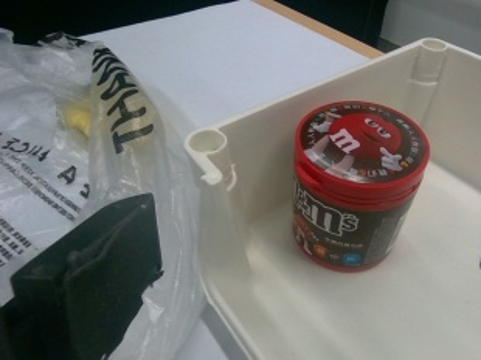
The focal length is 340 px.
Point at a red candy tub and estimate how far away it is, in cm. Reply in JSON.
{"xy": [360, 185], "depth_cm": 14.2}
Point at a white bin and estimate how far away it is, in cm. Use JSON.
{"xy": [458, 86], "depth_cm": 22.9}
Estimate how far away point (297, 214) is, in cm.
18.5
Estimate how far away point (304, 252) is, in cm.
20.1
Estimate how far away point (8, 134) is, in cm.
26.2
